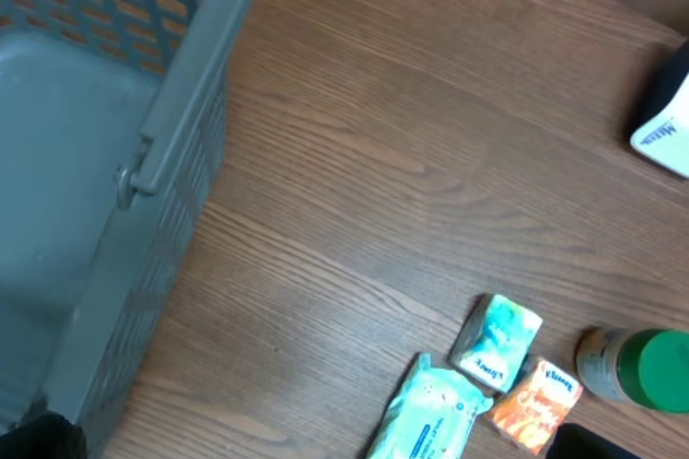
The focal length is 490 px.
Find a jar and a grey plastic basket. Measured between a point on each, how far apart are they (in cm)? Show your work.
Jar: pixel (649, 367), depth ≈ 38.2 cm
Grey plastic basket: pixel (27, 112), depth ≈ 42.4 cm
Offset in the image plane ≈ 55.8 cm
Depth offset = 42.4 - 38.2 = 4.2 cm
Straight-line distance = √(offset in the image plane² + depth offset²) = √(55.8² + 4.2²) = 56.0 cm
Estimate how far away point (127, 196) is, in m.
0.185
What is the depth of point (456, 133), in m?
0.475
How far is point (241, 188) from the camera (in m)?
0.453
